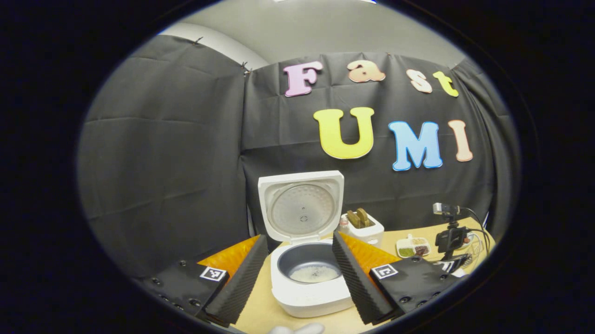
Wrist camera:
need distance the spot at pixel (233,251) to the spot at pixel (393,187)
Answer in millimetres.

905

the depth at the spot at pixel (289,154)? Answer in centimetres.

92.9

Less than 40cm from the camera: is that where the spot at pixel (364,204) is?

No.

